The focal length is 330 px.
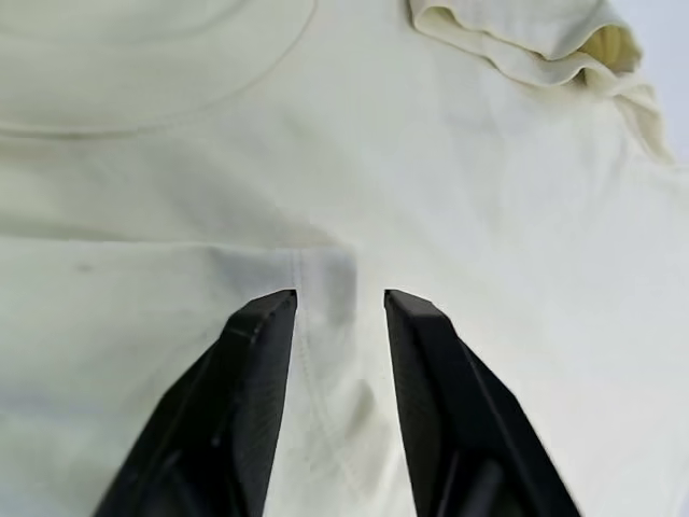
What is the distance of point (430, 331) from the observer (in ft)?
0.227

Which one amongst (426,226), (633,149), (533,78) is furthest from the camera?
(633,149)

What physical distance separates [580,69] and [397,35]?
0.133 metres

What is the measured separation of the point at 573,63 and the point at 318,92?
6.42 inches

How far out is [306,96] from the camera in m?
0.112

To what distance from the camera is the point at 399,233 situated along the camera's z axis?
131mm

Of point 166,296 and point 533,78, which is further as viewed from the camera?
point 533,78

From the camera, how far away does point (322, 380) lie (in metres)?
0.110

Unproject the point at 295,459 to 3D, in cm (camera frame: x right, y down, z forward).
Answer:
(-1.5, 5.9, 10.5)

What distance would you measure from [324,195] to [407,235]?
0.039 meters

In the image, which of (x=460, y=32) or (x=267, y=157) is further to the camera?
(x=460, y=32)

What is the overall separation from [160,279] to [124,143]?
40 millimetres

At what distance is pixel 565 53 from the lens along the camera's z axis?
180 mm

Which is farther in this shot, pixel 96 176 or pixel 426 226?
pixel 426 226

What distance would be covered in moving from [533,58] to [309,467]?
0.733ft

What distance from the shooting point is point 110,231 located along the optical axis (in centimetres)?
8.9

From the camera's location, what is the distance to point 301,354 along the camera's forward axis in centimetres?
10.8

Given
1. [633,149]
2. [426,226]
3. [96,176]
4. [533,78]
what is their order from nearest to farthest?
[96,176] → [426,226] → [533,78] → [633,149]

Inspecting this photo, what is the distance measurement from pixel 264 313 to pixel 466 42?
163mm

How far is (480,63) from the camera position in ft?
0.530

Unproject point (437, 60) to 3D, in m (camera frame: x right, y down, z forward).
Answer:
(0.043, -0.098, 0.149)

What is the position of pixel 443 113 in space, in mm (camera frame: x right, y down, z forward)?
(45, -74, 149)

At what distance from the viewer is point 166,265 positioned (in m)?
0.092
